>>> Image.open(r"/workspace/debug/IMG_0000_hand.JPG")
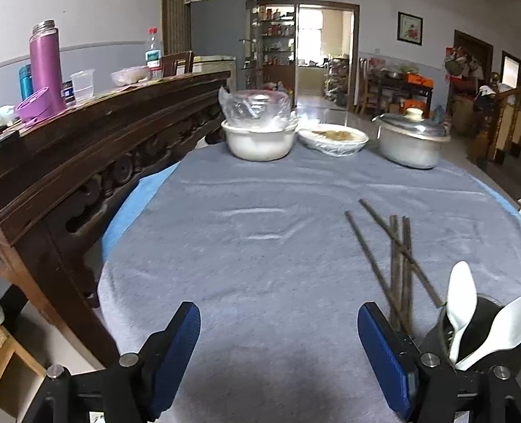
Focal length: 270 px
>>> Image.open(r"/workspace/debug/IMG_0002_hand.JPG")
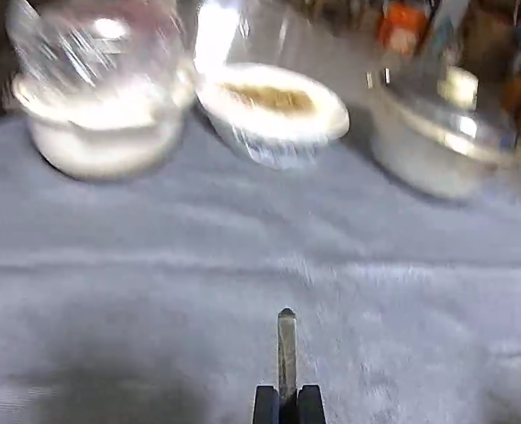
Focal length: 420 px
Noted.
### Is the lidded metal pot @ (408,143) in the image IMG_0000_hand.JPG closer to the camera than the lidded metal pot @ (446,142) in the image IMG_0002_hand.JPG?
no

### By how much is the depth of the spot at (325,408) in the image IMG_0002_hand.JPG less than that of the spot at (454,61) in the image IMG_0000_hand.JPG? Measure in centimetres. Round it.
312 cm

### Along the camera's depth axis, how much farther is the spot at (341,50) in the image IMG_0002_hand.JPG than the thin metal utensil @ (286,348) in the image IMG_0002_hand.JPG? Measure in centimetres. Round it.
312 cm

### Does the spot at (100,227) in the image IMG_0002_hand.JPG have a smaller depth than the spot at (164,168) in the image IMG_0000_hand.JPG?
yes

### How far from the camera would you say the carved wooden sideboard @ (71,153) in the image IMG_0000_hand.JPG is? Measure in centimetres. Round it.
33 cm

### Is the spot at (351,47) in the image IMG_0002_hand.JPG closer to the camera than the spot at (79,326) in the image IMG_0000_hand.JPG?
no

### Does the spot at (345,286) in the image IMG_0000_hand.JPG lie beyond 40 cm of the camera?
no

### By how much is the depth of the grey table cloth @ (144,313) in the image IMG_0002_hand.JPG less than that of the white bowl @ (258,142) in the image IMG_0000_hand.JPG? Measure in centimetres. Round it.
29 cm

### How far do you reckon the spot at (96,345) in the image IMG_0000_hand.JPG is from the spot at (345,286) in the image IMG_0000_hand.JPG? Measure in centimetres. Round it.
44 cm

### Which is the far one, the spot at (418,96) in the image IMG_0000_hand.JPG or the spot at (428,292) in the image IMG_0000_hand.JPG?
the spot at (418,96) in the image IMG_0000_hand.JPG

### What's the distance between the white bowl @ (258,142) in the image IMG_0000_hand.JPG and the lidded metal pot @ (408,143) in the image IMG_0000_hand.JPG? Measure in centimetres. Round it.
36 cm

